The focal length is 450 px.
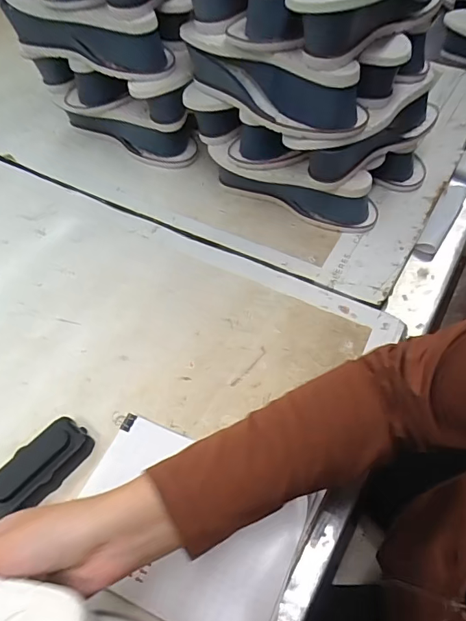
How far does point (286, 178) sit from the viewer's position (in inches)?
25.09

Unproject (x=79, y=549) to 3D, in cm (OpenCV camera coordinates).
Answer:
(-9.6, 15.0, 27.4)

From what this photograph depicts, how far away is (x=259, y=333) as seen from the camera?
1.787ft

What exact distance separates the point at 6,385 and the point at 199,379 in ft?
0.73

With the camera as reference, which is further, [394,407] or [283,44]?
[283,44]

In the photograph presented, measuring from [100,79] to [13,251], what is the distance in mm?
283

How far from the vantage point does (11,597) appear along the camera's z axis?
26.4 cm

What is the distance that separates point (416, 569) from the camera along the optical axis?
1.182 feet

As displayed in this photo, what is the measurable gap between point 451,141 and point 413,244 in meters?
0.27

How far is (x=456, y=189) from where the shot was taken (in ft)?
2.30

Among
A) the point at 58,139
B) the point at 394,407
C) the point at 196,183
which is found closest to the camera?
the point at 394,407

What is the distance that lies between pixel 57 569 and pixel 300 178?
53.4cm

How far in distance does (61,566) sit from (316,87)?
0.53 m

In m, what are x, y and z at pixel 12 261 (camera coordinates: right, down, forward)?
(-0.308, -0.067, 0.653)

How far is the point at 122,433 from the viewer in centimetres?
46.9

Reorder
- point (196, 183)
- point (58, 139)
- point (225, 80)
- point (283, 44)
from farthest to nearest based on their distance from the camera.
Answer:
point (58, 139)
point (196, 183)
point (225, 80)
point (283, 44)

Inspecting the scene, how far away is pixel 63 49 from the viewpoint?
69.6cm

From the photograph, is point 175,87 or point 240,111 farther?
point 175,87

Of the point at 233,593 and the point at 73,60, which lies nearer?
the point at 233,593

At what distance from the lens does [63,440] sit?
45.5 centimetres

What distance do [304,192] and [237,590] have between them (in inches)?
19.64

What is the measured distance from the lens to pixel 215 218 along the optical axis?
691 millimetres

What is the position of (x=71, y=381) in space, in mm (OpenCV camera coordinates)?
(-185, 84, 523)
